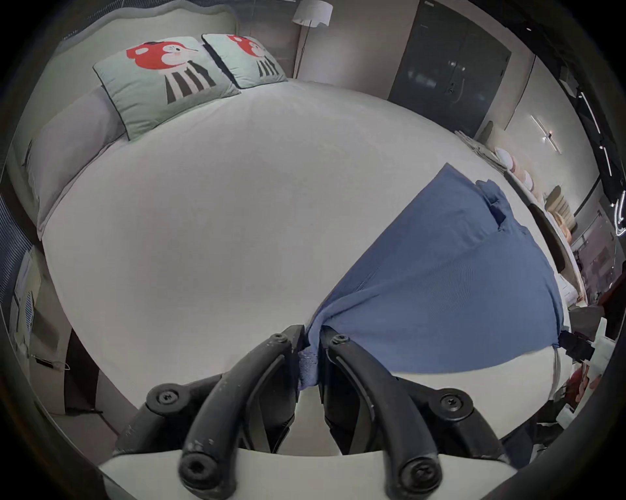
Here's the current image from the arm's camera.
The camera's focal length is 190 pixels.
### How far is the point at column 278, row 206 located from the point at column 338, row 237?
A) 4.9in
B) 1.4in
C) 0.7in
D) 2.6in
D

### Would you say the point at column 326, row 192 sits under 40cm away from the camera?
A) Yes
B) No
A

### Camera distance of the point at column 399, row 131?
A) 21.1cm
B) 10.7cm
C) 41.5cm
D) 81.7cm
C

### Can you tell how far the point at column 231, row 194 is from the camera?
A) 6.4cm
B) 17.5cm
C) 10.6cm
B

